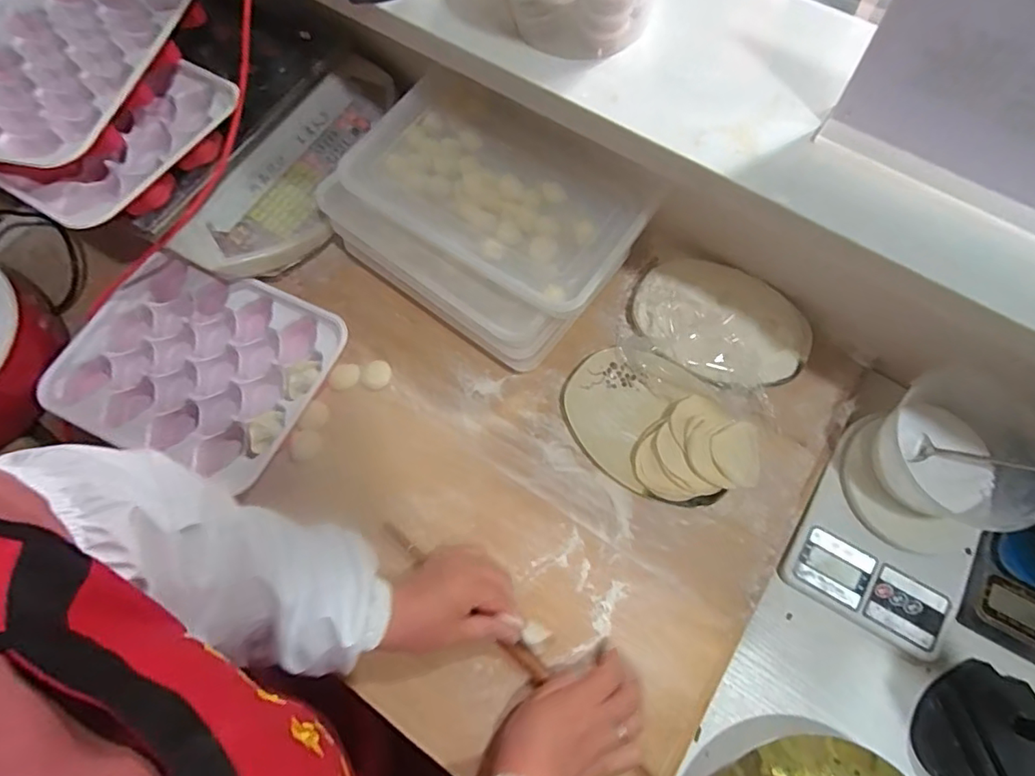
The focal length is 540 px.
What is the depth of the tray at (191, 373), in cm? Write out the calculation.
Edge pixels: (87, 323), (300, 417)
True size ≈ 26.4 cm
Size in the image = sqrt((300 - 87)^2 + (417 - 323)^2) = 233 px
Depth = focal length * true size / size in the image = 540 * 26.4 / 233 = 61.2 cm
